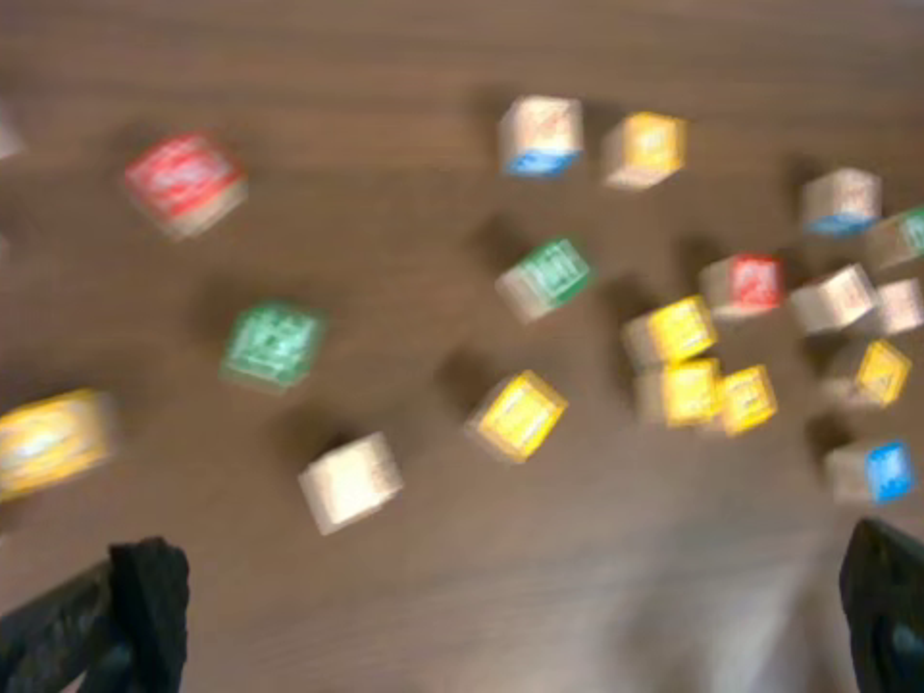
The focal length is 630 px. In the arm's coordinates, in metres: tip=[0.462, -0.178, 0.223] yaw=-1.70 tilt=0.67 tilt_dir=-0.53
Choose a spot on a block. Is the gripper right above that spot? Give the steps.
Block: pixel (183, 179)
Spot straight below the gripper: (360, 481)
Error right in the picture ≈ -0.085 m
Error up in the picture ≈ 0.136 m
Picture right, in the arm's axes = (cos(yaw), sin(yaw)) = (cos(-1.70), sin(-1.70)) = (-0.129, -0.992)
Picture up, in the arm's axes = (-sin(yaw), cos(yaw)) = (0.992, -0.129)
Move = error right * picture right + error up * picture up = -0.085 * (-0.129, -0.992) + 0.136 * (0.992, -0.129) = (0.146, 0.067) m
New position = tip + move = (0.462, -0.178) + (0.146, 0.067) = (0.608, -0.111) m
Distance to move = sqrt(0.146^2 + 0.067^2) = 0.161 m
Lined up (within 0.02 m)? 0.161 >= 0.02, so no
